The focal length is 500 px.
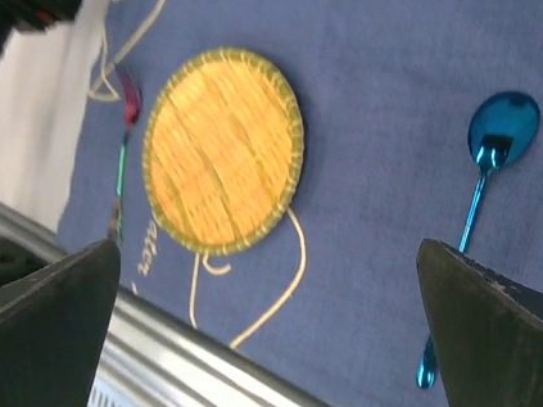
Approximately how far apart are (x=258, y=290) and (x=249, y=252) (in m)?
0.03

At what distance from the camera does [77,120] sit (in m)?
0.58

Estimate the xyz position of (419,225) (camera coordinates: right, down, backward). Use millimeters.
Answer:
(104, 15, -352)

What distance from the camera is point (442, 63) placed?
1.131 ft

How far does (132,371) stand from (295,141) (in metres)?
0.30

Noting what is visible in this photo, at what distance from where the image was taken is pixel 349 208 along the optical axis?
1.245ft

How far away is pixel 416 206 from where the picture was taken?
35.4 centimetres

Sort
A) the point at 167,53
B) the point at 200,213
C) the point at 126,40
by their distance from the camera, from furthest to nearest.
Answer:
the point at 126,40, the point at 167,53, the point at 200,213

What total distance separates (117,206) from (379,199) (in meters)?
0.30

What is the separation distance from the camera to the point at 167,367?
1.608ft

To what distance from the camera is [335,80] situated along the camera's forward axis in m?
0.39

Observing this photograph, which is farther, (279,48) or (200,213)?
(200,213)

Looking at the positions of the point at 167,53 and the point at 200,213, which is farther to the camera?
the point at 167,53

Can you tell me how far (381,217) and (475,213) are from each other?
0.218ft

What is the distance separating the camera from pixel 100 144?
556 millimetres

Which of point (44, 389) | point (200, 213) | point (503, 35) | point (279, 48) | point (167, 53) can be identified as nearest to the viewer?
point (44, 389)

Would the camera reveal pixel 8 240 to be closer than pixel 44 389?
No

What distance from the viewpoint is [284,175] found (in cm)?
40.2

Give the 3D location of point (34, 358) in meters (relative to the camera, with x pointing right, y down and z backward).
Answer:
(-0.046, 0.030, -0.100)

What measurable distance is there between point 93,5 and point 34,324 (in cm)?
56.5

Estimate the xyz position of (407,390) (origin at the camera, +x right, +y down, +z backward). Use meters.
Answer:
(0.095, 0.131, -0.354)

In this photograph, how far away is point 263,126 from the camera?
0.42 m

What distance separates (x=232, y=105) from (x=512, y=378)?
1.243 feet
